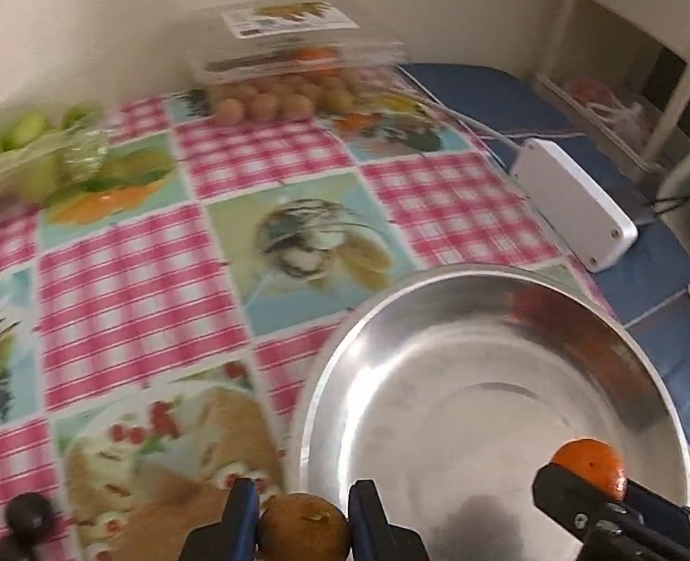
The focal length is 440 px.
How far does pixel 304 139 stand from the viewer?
0.352 metres

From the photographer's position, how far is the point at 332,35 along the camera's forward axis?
324 mm

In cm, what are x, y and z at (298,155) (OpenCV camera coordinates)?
(-3.4, -9.9, 33.4)

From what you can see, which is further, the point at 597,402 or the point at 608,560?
the point at 597,402

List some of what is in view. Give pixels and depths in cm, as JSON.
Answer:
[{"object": "steel bowl", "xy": [434, 330], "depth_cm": 24.1}, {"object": "white box", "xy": [573, 209], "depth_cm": 31.0}, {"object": "orange", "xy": [593, 459], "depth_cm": 14.1}, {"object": "brown kiwi", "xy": [303, 537], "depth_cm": 9.2}]

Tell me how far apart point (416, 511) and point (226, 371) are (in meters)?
0.120

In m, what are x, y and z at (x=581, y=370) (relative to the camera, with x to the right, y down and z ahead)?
(0.148, 0.048, 0.242)

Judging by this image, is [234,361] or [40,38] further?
[40,38]

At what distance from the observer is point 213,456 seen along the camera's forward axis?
0.191 meters

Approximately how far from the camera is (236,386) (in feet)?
0.706

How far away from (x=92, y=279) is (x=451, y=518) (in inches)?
9.87

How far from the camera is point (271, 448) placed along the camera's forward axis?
198mm

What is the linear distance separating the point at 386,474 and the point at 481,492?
2.03 inches

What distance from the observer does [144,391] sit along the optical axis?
0.206 metres

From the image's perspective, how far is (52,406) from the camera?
0.632 ft

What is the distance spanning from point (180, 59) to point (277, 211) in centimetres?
23.2

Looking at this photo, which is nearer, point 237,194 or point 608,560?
point 608,560

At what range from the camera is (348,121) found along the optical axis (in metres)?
0.384
